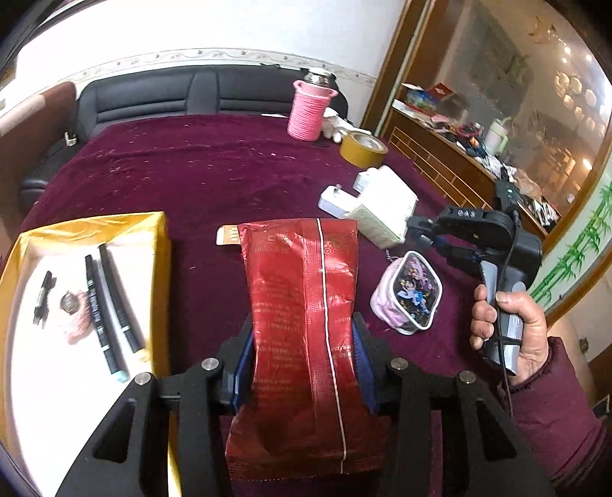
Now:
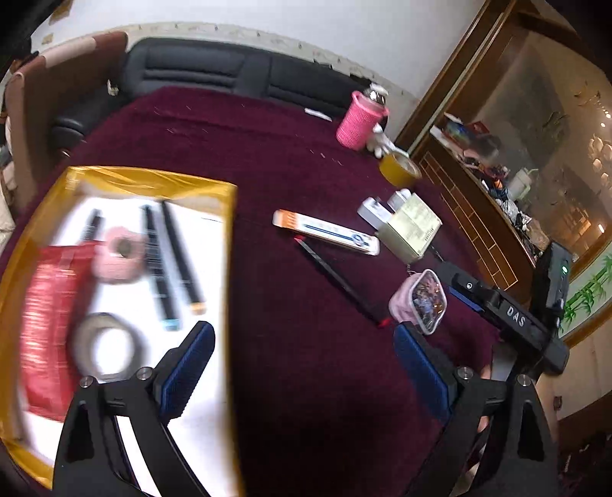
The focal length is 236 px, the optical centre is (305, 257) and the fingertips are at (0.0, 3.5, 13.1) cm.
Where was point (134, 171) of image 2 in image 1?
[71, 224]
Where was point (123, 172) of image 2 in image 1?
[63, 228]
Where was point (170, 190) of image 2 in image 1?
[106, 233]
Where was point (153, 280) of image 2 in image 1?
[98, 332]
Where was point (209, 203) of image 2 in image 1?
[139, 237]
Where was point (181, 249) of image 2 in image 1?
[120, 293]
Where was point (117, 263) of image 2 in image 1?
[69, 320]
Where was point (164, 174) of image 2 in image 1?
[98, 219]
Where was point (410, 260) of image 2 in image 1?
[389, 244]
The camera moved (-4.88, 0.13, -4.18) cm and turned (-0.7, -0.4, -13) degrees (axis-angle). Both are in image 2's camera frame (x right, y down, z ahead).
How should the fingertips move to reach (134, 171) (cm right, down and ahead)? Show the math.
In image 1: (71, 224)
Lens distortion: too large to triangulate
Depth ≈ 20.2 cm
Right of the camera ≈ -19.4 cm
Down from the camera ≈ -9.7 cm
From the fingertips = (right, down, depth) - fingertips = (-19.4, -9.7, 20.2) - (0.0, 3.5, 13.1) = (-19.4, -13.2, 7.1) cm
Is that point where the fingertips would close? no
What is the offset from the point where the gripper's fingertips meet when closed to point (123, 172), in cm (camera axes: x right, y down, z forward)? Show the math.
In image 1: (63, 228)
Lens distortion: too large to triangulate
Depth ≈ 19.8 cm
Right of the camera ≈ -21.0 cm
Down from the camera ≈ -9.7 cm
From the fingertips = (right, down, depth) - fingertips = (-21.0, -9.7, 19.8) - (0.0, 3.5, 13.1) = (-21.0, -13.2, 6.7) cm
Is that point where the fingertips would close? no
